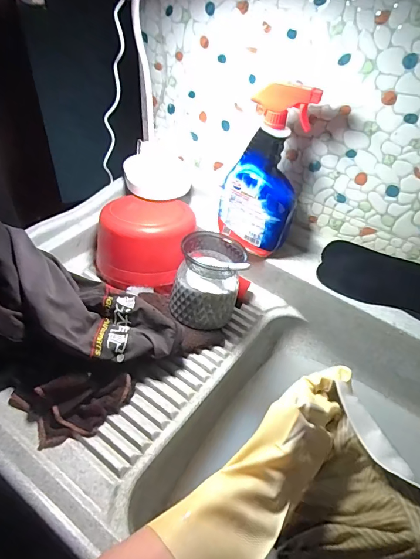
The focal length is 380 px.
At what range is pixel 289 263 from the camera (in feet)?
2.140

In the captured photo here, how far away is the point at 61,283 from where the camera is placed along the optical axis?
51.7cm

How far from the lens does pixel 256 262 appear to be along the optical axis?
2.169ft

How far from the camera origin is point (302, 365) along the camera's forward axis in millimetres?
693

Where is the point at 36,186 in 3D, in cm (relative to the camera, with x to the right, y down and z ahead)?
(-60.4, -32.6, 131.0)

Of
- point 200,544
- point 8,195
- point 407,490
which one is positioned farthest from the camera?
point 8,195

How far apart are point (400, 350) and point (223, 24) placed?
56.5cm

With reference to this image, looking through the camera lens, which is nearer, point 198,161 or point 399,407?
point 399,407

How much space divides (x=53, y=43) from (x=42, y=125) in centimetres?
54.6

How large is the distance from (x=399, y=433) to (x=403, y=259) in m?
0.301

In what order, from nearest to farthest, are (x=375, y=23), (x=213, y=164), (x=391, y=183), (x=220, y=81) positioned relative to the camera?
(x=375, y=23) < (x=391, y=183) < (x=220, y=81) < (x=213, y=164)

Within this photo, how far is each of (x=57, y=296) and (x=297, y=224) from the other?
41.7 cm

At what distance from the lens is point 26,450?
1.338ft

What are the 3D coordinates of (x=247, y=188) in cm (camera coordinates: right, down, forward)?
(6.0, -14.4, 59.4)

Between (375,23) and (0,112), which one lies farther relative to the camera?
(0,112)

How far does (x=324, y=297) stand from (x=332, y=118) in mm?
275

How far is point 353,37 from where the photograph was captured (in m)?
0.472

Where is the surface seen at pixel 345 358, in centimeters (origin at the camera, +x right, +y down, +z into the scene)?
(23.8, 13.9, 66.0)

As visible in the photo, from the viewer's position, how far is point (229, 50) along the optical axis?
570mm

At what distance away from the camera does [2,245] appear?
0.488 metres

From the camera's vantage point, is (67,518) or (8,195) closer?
(67,518)

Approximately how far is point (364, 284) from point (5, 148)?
3.728 feet

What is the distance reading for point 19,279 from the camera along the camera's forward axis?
0.478 meters
